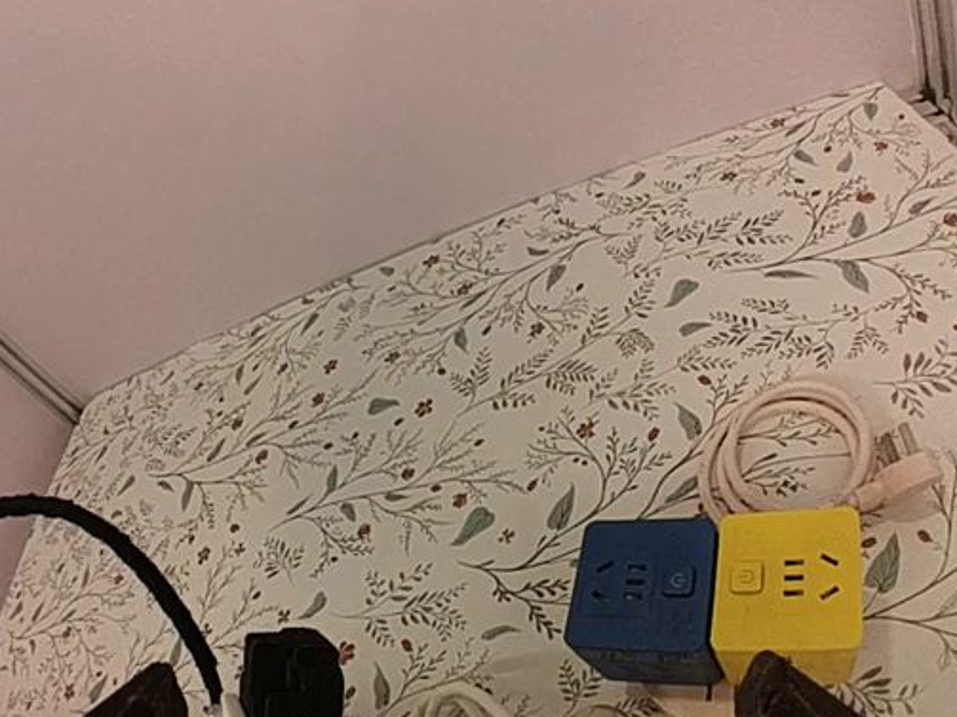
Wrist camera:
If the photo is rotated 180 degrees, on which side of the plug at (786, 601) does the blue socket block at (638, 620) appear, left or right? Answer in JSON.
=> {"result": "right"}
In the camera's view, would moving the gripper a little to the right bring it sideways nearer to the blue socket block at (638, 620)? Answer in JSON.
=> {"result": "yes"}
